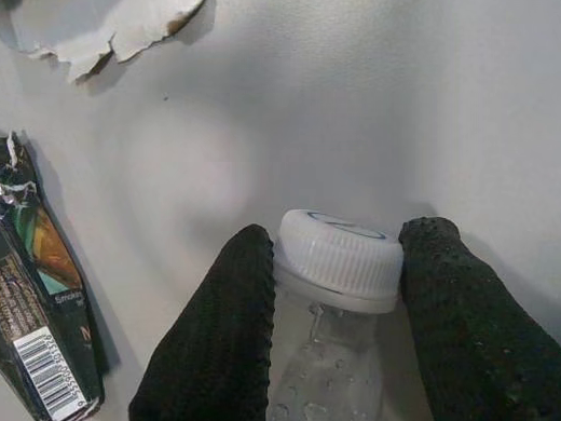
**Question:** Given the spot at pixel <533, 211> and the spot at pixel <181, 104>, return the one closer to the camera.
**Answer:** The spot at pixel <533, 211>.

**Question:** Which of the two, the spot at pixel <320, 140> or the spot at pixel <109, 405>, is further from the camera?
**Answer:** The spot at pixel <109, 405>.

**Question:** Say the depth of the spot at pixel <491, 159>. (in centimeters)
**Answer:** 9.4 centimeters.

